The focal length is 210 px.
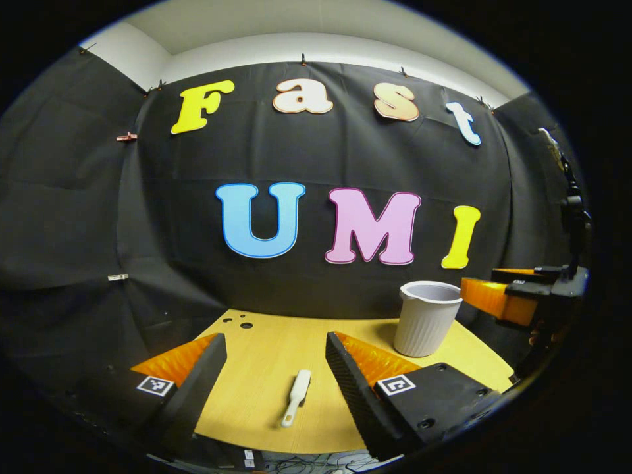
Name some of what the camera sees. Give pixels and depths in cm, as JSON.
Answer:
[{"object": "ribbed white bin", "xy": [426, 318], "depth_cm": 52.9}, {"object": "small white broom", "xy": [295, 396], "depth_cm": 35.7}, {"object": "wooden table", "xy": [263, 343], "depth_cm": 64.6}]

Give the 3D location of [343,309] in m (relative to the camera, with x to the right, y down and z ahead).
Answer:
(0.129, 0.345, 0.842)

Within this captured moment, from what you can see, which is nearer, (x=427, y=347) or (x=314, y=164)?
(x=427, y=347)

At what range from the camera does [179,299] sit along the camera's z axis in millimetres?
734

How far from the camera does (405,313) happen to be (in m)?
0.611

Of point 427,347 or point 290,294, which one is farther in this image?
point 290,294

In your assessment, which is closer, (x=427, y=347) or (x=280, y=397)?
(x=280, y=397)

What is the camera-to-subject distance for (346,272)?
0.811 meters

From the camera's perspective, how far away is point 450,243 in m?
0.774

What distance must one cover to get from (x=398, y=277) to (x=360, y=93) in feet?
2.868

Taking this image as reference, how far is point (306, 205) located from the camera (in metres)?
0.768

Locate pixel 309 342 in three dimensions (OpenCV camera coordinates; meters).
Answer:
(-0.006, 0.433, 0.683)

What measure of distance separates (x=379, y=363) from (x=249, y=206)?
2.446 ft

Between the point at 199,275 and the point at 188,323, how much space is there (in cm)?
26.9

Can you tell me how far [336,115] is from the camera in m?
0.700

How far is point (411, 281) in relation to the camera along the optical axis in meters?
0.812

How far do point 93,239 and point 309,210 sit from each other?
843mm

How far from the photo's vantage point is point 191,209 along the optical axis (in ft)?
2.464
